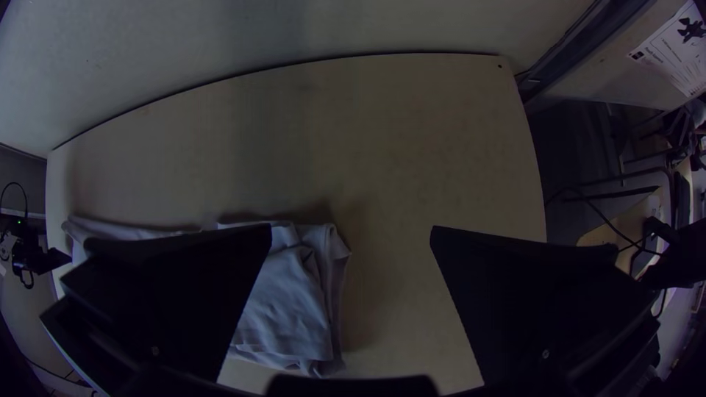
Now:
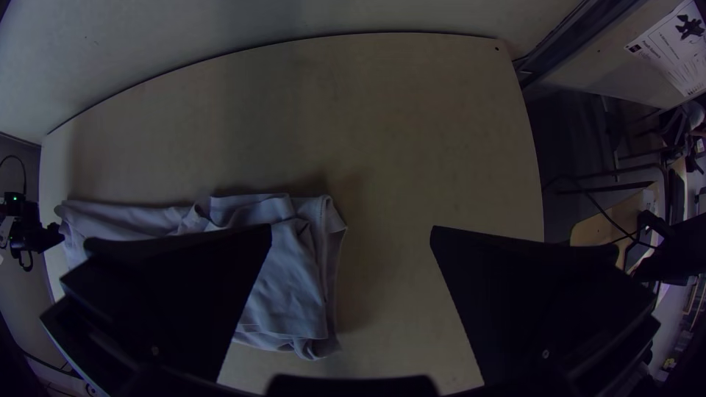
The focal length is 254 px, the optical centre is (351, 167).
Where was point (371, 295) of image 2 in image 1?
[375, 316]
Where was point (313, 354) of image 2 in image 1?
[319, 373]
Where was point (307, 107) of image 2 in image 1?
[310, 134]
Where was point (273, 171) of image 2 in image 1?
[277, 198]
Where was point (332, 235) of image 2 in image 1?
[336, 262]
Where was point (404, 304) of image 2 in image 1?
[408, 325]
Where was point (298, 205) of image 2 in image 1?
[302, 233]
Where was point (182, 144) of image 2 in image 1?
[187, 169]
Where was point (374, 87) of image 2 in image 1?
[377, 112]
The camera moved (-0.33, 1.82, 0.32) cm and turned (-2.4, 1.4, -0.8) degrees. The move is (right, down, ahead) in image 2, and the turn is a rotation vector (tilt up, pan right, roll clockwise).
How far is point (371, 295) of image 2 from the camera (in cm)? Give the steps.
Match in image 1: (375, 316)
Lens distortion: too large to triangulate
Depth ≈ 26.8 cm
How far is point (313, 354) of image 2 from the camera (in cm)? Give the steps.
Match in image 1: (319, 373)
Lens distortion: too large to triangulate
Depth ≈ 23.8 cm
